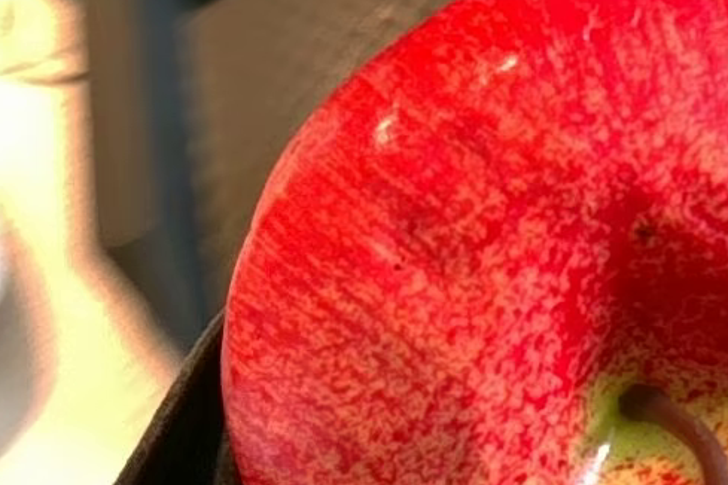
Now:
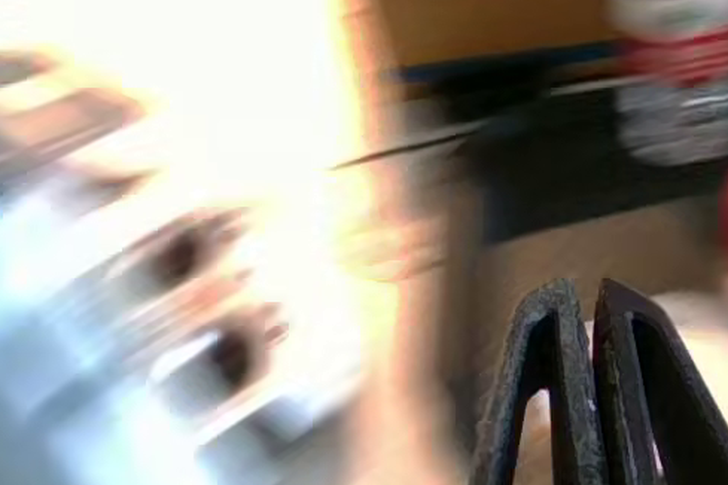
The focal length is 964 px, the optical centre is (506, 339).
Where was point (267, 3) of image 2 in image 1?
out of view
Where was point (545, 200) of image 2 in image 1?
out of view
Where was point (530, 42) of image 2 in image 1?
out of view
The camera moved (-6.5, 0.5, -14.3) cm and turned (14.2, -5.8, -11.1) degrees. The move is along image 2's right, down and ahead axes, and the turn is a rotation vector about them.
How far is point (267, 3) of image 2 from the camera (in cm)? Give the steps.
In image 1: out of view, so can't triangulate
Estimated depth ≈ 54.6 cm
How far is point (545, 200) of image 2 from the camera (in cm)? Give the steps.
In image 1: out of view, so can't triangulate
Estimated depth ≈ 61.1 cm
